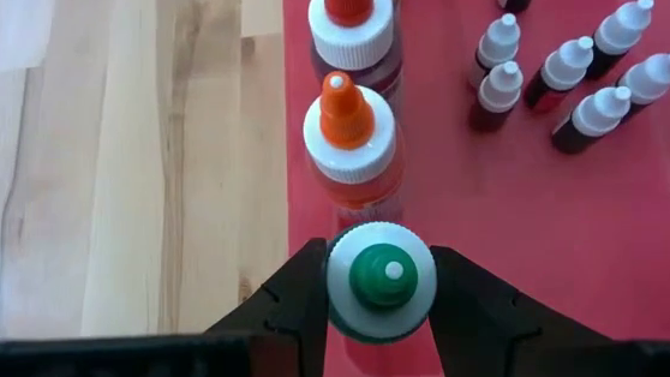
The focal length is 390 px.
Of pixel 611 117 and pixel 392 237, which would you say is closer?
pixel 392 237

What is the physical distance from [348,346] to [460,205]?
0.294 feet

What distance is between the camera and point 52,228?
23.0cm

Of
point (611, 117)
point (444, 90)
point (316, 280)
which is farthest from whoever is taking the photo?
point (444, 90)

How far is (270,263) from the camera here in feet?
0.676

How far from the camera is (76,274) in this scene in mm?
221

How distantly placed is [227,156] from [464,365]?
18.0cm

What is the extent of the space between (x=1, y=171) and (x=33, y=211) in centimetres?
3.8

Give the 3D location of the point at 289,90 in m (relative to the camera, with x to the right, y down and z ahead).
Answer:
(-0.026, -0.058, 0.231)

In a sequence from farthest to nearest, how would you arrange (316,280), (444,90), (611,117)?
(444,90) → (611,117) → (316,280)

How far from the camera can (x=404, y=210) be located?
0.658 feet

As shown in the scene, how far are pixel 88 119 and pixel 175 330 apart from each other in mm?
143

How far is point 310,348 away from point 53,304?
0.706 feet

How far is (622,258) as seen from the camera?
0.587 ft

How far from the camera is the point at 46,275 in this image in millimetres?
223

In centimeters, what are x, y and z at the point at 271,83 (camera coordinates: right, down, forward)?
(-3.8, -6.3, 23.4)

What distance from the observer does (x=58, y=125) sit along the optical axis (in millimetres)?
247

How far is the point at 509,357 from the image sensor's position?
6.1 cm

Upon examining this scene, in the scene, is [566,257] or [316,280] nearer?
[316,280]

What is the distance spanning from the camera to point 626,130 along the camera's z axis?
0.195m

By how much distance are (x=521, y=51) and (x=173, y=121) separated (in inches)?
8.11

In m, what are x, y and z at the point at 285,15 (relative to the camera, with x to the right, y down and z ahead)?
(-0.031, -0.109, 0.245)

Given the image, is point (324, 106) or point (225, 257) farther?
point (225, 257)
